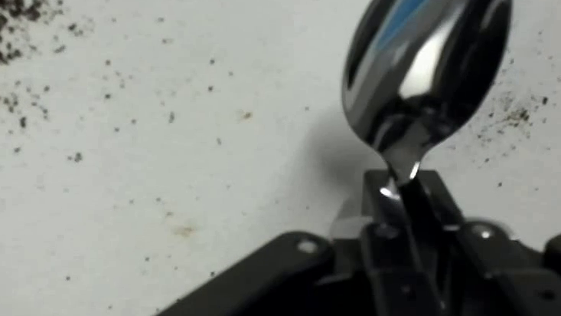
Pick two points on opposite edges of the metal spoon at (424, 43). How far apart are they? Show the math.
True size ≈ 3.9 cm
Edges: (370, 3), (487, 91)
Size in pixels = √((487 - 370)² + (91 - 3)²) = 146 px
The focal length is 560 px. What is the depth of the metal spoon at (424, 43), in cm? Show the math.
Distance = focal length × true size / size in pixels = 560 × 3.9 / 146 = 15.0 cm
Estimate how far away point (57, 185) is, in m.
0.153
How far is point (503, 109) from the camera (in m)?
0.196
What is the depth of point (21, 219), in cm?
15.2
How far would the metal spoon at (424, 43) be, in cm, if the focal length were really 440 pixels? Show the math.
Distance = focal length × true size / size in pixels = 440 × 3.9 / 146 = 11.8 cm
